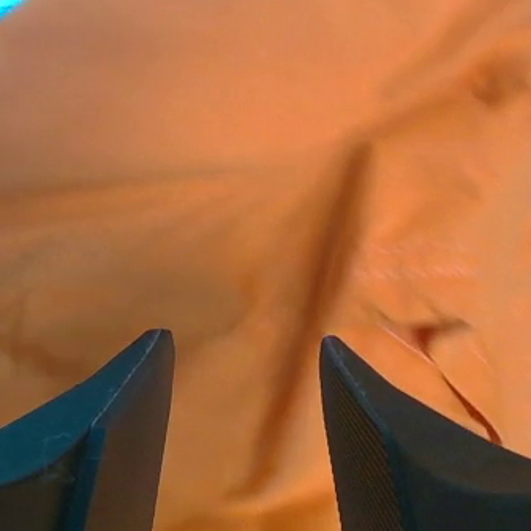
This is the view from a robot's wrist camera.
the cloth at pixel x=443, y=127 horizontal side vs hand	right
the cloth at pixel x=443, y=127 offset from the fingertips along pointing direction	5.8 cm
